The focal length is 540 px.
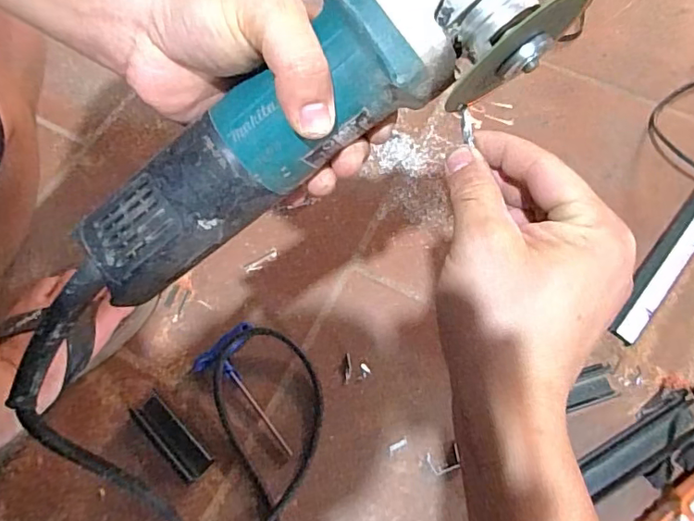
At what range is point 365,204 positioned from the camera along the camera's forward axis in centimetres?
68.7

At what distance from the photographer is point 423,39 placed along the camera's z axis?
9.22 inches

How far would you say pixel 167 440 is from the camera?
0.611m

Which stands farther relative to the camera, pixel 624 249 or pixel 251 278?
pixel 251 278

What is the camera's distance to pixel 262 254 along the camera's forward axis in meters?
0.672

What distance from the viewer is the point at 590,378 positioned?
0.599 m

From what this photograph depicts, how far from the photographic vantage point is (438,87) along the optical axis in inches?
10.02

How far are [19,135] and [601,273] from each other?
350 mm

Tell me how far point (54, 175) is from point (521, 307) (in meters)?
0.694

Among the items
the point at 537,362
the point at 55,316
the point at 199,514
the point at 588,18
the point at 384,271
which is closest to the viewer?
the point at 537,362

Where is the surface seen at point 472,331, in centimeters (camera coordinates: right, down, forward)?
(5.3, 2.9, 22.8)

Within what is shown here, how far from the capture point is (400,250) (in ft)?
2.187

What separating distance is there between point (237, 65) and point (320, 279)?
1.383 feet

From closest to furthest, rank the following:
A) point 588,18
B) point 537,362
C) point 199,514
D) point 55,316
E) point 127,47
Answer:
point 537,362 → point 127,47 → point 55,316 → point 199,514 → point 588,18

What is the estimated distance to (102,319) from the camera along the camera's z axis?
612 millimetres

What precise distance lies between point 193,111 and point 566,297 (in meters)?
0.203

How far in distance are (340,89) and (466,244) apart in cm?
9.4

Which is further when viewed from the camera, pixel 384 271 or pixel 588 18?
pixel 588 18

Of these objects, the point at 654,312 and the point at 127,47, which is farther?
the point at 654,312

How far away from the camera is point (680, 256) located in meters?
0.616

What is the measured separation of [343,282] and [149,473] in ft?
0.922

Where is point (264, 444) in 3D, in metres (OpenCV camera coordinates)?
(-0.085, 0.191, 0.601)

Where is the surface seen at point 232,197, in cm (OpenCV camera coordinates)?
(-5.6, -3.2, 27.0)
